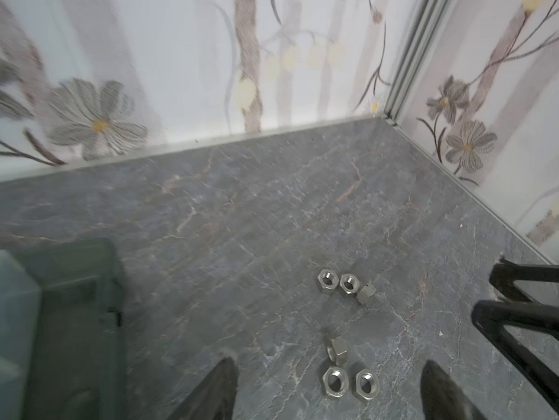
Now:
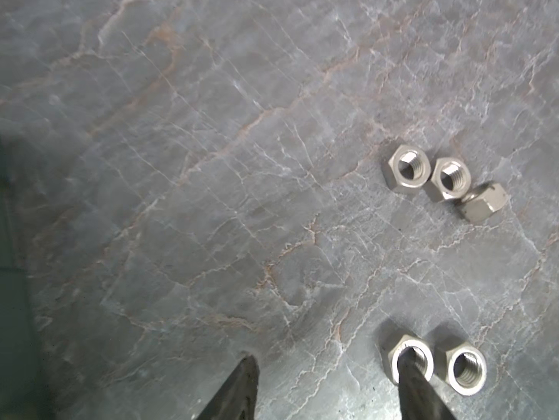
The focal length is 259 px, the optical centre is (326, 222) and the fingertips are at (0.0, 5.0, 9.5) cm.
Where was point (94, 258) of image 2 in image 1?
[161, 334]
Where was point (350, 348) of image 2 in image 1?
[302, 380]
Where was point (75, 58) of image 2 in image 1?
[165, 238]
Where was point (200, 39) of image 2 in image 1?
[225, 228]
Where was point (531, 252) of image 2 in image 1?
[401, 321]
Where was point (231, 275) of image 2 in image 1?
[235, 340]
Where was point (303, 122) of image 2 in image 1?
[275, 262]
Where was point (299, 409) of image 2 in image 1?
out of view
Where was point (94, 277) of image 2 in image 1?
[160, 344]
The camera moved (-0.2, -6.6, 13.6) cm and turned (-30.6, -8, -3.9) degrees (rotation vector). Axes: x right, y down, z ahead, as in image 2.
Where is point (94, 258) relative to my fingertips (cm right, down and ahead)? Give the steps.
In image 1: (161, 334)
Lens distortion: small
Corrected for the turn = (161, 334) rotated by (30.6, 8, 3.9) degrees = (215, 178)
Disparity in x = 215 - 94 = 121 px
Pixels from centre = 215 - 326 = -111 px
Depth = (focal length * move right - pixels from centre * move ahead) / disparity = (259 * (-0.2) - (-111) * 13.6) / 121 = (-51.8 - (-1509.6)) / 121 = 1457.8 / 121 = 12.0 cm
Right of the camera = (x - centre x) * depth / focal length = (94 - 326) * 12.0 / 259 = -10.7 cm
Down from the camera = (y - centre y) * depth / focal length = (258 - 222) * 12.0 / 259 = 1.7 cm
From the fingertips = (right, down, depth) - fingertips = (-10.7, 1.7, 12.0) - (0.0, 5.0, 9.5) = (-10.7, -3.3, 2.5) cm
Between the fingers? no
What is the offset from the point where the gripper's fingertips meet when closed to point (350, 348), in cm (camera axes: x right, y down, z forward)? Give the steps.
In image 1: (302, 380)
Lens distortion: small
Corrected for the turn = (302, 380) rotated by (30.6, 8, 3.9) degrees = (335, 225)
Disparity in y = 225 - 348 = -123 px
Pixels from centre = 225 - 222 = 3 px
Depth = (focal length * move down - pixels from centre * move ahead) / disparity = (259 * (-6.6) - 3 * 13.6) / (-123) = (-1709.4 - 40.8) / (-123) = -1750.2 / (-123) = 14.2 cm
Right of the camera ≈ 1.3 cm
Down from the camera ≈ 6.5 cm
From the fingertips = (right, down, depth) - fingertips = (1.3, 6.5, 14.2) - (0.0, 5.0, 9.5) = (1.3, 1.5, 4.7) cm
Between the fingers? no
